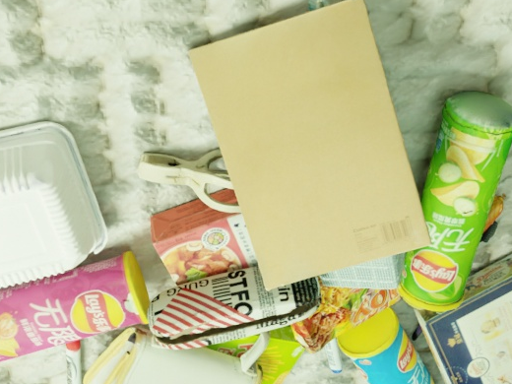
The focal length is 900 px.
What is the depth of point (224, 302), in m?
0.813
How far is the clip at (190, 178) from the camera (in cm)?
79.6
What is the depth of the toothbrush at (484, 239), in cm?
100.7
